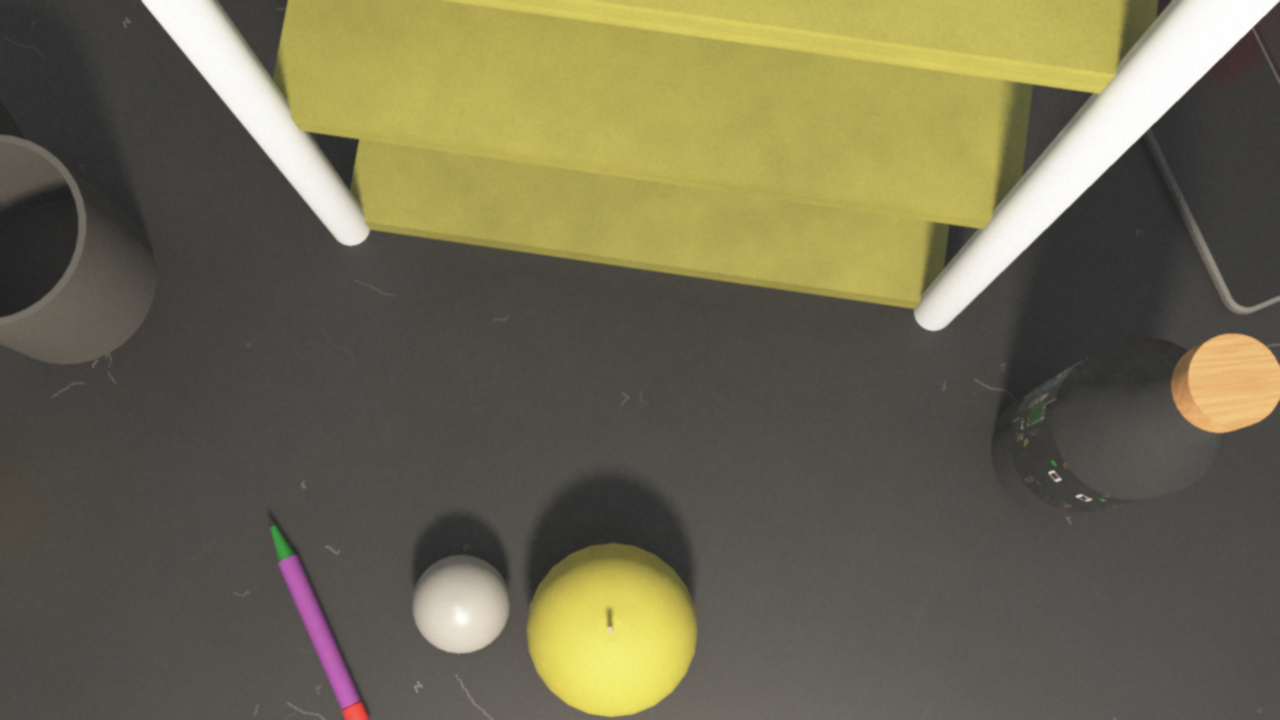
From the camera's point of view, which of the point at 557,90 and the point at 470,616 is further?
the point at 470,616

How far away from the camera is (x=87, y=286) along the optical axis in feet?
2.25

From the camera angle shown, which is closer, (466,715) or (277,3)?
(466,715)

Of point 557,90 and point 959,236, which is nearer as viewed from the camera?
point 557,90

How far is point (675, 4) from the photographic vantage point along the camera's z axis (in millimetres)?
438

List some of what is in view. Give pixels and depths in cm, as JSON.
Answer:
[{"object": "ball", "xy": [461, 604], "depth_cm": 69.9}]

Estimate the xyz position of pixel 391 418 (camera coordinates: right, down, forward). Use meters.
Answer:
(-0.115, 0.027, 0.754)

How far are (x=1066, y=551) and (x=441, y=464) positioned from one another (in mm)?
288

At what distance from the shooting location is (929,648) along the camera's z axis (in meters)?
0.74

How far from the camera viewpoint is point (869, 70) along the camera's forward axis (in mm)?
599

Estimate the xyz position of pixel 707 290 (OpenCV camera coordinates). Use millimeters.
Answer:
(32, -32, 763)

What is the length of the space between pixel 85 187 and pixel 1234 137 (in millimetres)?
519

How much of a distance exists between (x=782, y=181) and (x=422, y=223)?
0.22m

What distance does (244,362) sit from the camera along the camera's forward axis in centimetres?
75.9

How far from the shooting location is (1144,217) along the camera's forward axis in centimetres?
76.8

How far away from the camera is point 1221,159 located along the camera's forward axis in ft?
2.50

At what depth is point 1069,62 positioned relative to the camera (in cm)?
43.5

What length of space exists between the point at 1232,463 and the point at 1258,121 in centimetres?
16.1
